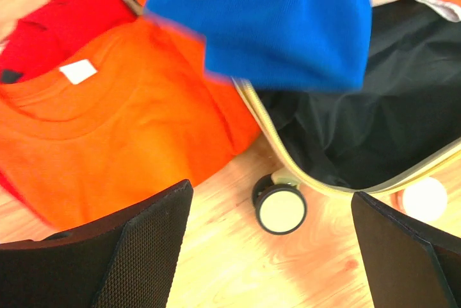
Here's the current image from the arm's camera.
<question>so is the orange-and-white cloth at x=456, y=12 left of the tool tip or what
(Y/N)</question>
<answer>N</answer>
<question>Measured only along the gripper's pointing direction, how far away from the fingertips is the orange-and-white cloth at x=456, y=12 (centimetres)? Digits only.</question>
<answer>23</answer>
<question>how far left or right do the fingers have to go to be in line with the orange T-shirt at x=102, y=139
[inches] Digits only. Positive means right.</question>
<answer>-7</answer>
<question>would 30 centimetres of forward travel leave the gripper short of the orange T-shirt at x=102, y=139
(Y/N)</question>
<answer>N</answer>
